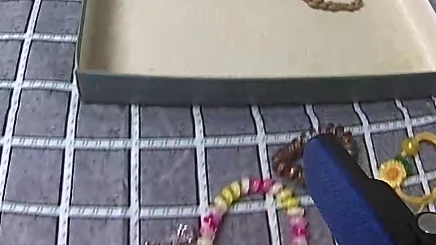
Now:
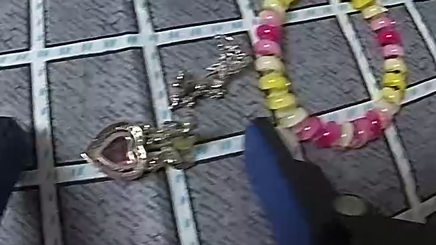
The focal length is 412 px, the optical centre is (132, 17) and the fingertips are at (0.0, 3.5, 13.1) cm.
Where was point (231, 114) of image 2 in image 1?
out of view
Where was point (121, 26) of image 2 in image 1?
[119, 200]
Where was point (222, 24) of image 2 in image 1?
[184, 208]
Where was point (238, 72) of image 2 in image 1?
[185, 243]
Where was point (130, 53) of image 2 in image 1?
[121, 220]
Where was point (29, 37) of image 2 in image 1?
[59, 197]
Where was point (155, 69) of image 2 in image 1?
[134, 233]
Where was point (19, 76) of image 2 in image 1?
[50, 222]
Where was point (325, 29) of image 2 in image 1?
[255, 219]
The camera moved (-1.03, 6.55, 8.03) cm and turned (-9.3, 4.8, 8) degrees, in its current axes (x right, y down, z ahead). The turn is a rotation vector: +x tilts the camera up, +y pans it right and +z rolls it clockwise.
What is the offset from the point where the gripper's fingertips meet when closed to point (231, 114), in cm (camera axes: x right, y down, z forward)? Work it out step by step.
Same point in image 1: out of view, so can't triangulate
Estimated depth ≈ 12.8 cm
Right of the camera ≈ 3.2 cm
Down from the camera ≈ 3.1 cm
Offset = (right, down, depth) - fingertips = (3.2, 3.1, 12.8) - (0.0, 3.5, 13.1) = (3.2, -0.4, -0.3) cm
Between the fingers? maybe
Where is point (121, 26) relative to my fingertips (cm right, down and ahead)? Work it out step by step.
Same point in image 1: (119, 200)
Lens distortion: too large to triangulate
Estimated depth ≈ 14.8 cm
Right of the camera = (x - centre x) · depth / focal length = (121 - 132) · 14.8 / 412 = -0.4 cm
Down from the camera = (y - centre y) · depth / focal length = (26 - 17) · 14.8 / 412 = 0.3 cm
Offset = (right, down, depth) - fingertips = (-0.4, 0.3, 14.8) - (0.0, 3.5, 13.1) = (-0.4, -3.2, 1.7) cm
Between the fingers? no
